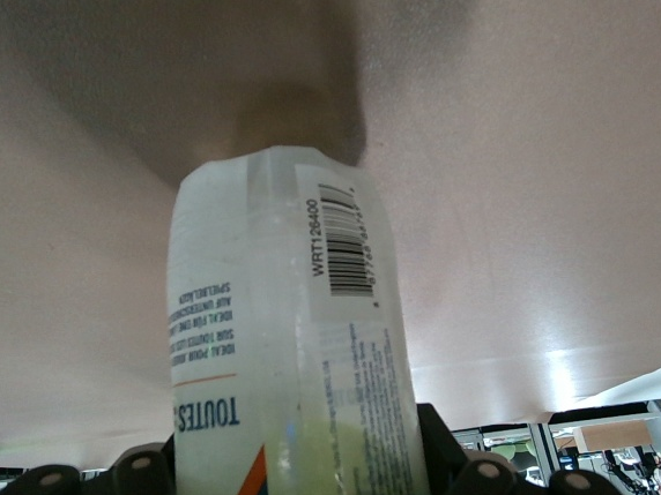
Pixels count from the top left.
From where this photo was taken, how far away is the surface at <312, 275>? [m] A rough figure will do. 0.11 metres
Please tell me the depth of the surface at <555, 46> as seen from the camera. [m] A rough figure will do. 0.12 metres
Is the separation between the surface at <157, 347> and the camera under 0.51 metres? yes
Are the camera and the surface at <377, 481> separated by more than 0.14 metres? no
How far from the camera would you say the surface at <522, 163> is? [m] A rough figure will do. 0.17 metres
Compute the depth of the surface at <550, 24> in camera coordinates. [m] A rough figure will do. 0.12 metres
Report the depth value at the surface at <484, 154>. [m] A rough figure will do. 0.16 metres
